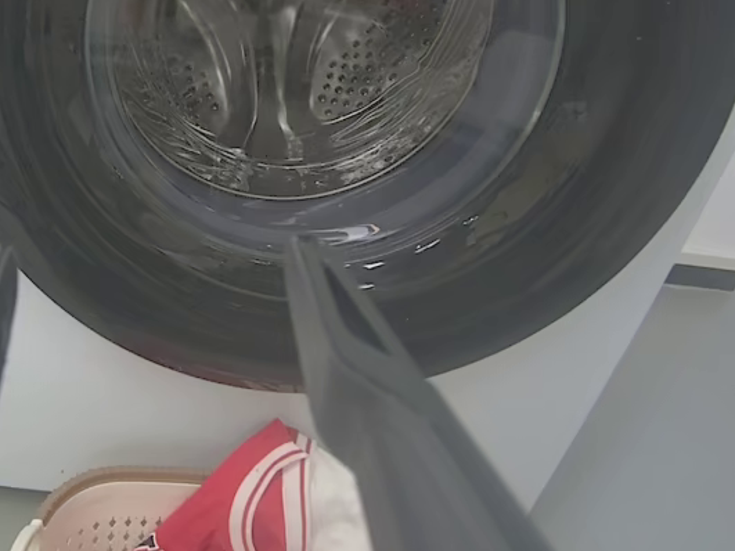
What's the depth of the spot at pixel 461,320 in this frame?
Looks like 523 mm.

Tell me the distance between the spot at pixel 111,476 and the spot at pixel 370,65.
I'd say 375 mm.

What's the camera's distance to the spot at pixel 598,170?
Maybe 485 mm.

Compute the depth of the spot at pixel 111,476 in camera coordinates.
Close to 521 mm.

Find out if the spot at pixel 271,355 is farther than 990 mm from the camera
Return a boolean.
false

